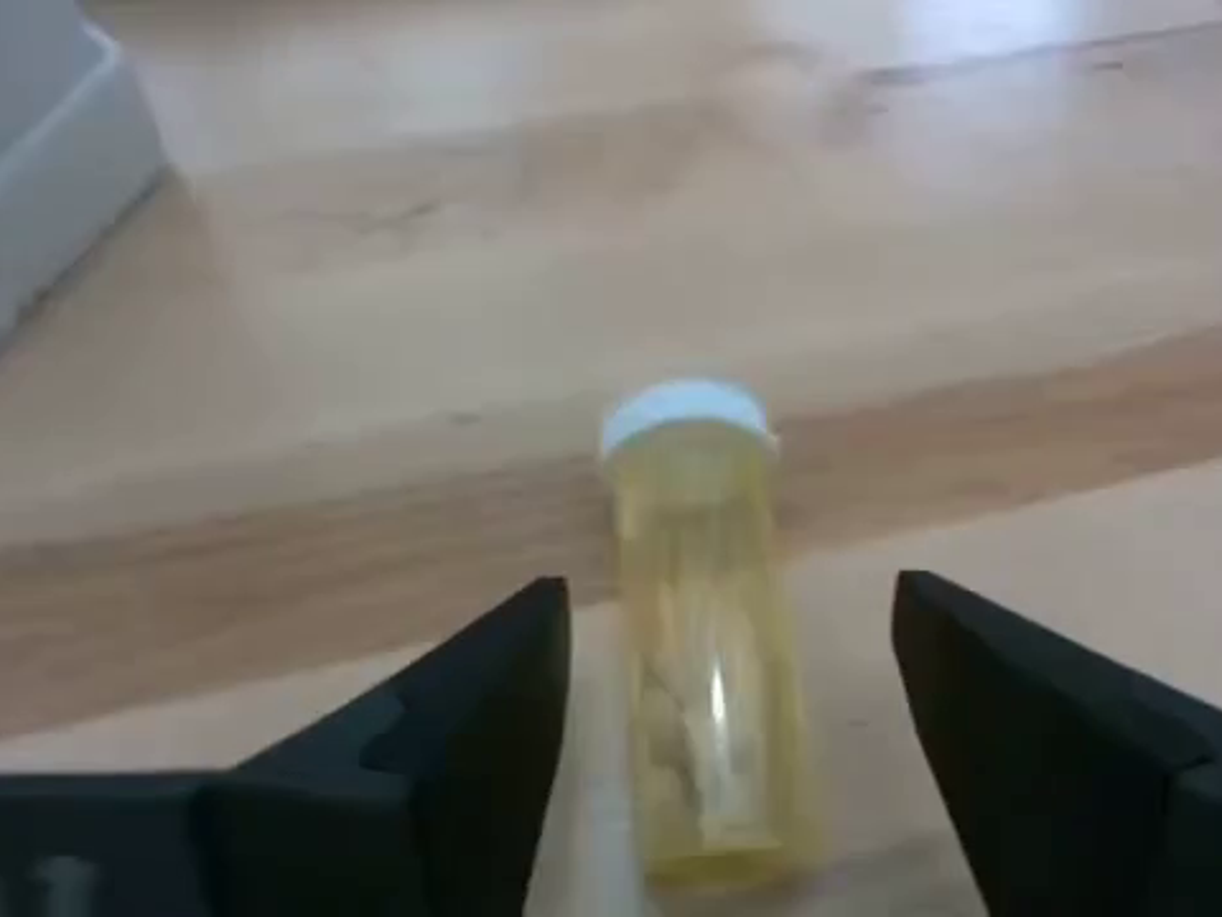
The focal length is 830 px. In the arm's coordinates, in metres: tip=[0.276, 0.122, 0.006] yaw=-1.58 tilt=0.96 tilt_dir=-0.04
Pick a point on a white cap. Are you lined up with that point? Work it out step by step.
White cap: at (688, 408)
Going straight down, the gripper lands at: (724, 626)
Offset right in the image ≈ -0.005 m
Offset up in the image ≈ 0.027 m
Image right, in the arm's axes = (cos(yaw), sin(yaw)) = (cos(-1.58), sin(-1.58)) = (-0.009, -1.000)
Image up, in the arm's axes = (-sin(yaw), cos(yaw)) = (1.000, -0.009)
Move = offset right × image right + offset up × image up = -0.005 × (-0.009, -1.000) + 0.027 × (1.000, -0.009) = (0.027, 0.005) m
Target = tip + move = (0.276, 0.122) + (0.027, 0.005) = (0.303, 0.127) m
Length of the move = √(0.027² + 0.005²) = 0.027 m
Lined up (within 0.02 m)? 0.027 ≥ 0.02, so no
